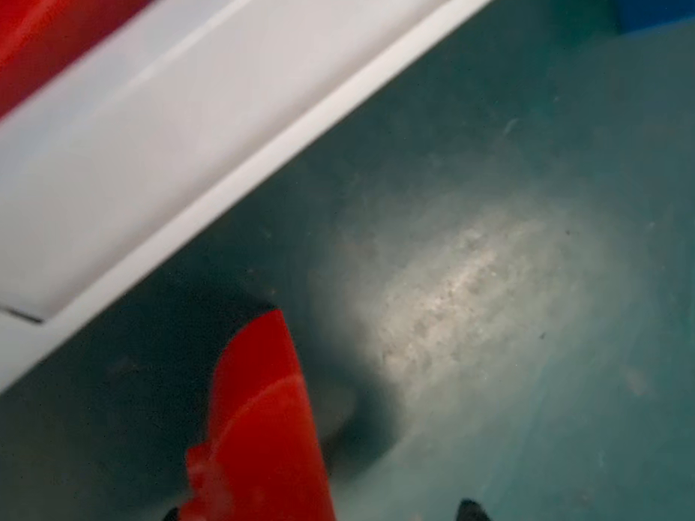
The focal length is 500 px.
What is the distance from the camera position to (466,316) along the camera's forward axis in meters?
0.117

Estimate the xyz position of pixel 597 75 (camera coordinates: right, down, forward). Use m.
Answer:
(0.054, -0.038, 0.109)

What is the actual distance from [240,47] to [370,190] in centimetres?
5.4

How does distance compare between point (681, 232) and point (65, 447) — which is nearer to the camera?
point (65, 447)

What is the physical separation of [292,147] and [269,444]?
4.2 cm

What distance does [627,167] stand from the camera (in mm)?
117

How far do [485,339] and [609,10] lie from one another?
0.236ft

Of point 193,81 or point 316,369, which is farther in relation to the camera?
point 316,369

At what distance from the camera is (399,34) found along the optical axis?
0.205 ft

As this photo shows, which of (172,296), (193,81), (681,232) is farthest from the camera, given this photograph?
(681,232)

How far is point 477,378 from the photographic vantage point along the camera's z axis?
0.121m

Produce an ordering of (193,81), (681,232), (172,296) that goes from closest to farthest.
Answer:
(193,81) < (172,296) < (681,232)

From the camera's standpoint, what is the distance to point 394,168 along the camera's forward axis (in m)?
0.104

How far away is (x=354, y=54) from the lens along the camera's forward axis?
61 mm

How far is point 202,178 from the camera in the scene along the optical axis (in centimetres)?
6.0

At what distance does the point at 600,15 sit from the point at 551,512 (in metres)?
0.112

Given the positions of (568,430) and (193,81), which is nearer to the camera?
(193,81)

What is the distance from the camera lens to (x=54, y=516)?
105 mm

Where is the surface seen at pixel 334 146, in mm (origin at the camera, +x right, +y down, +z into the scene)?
(-3, -22, 100)

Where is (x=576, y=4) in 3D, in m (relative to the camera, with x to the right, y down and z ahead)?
(0.048, -0.050, 0.104)

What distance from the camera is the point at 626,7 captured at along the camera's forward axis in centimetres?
10.3

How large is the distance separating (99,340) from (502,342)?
0.287 ft

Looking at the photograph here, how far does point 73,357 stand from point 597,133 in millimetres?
119
